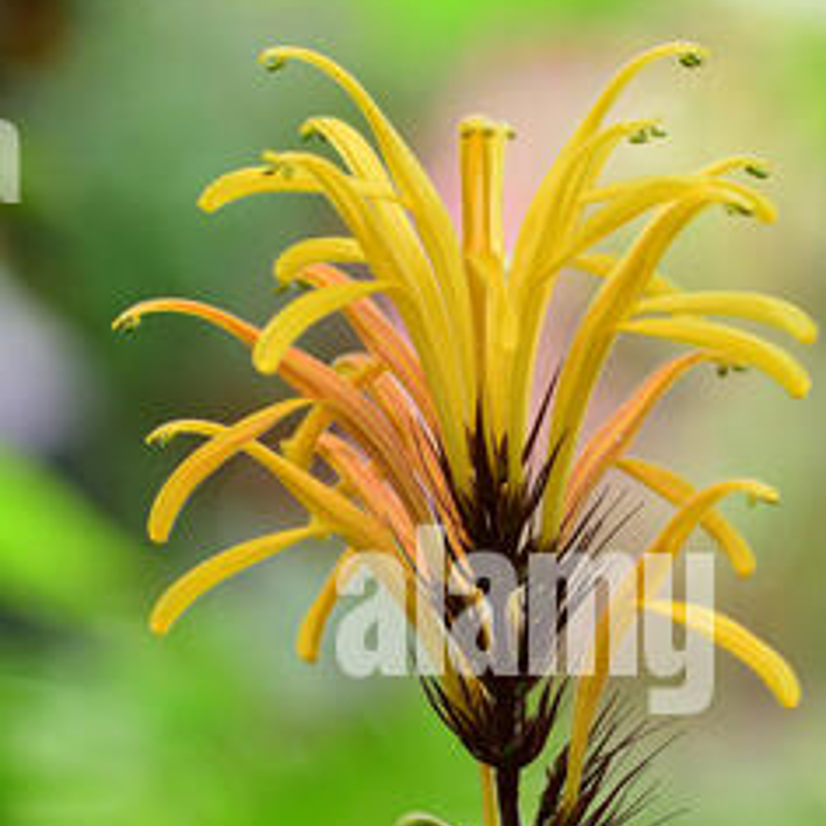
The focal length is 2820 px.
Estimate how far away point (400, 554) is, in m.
0.42
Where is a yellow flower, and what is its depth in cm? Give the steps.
Position in the image: (481, 372)
Edges: (152, 617), (761, 176)
Apparent size = sqrt((761 - 152)**2 + (617 - 176)**2) = 752 px
True size ~ 10.9 cm
Depth = focal length * true size / apparent size = 2820 * 10.9 / 752 = 40.9 cm
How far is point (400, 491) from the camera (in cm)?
41.9
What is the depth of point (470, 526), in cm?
41.1
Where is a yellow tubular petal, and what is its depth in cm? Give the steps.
Position in the image: (565, 215)
Edges: (512, 446), (652, 47)
Apparent size = sqrt((652 - 512)**2 + (446 - 47)**2) = 423 px
True size ~ 6.1 cm
Depth = focal length * true size / apparent size = 2820 * 6.1 / 423 = 40.7 cm
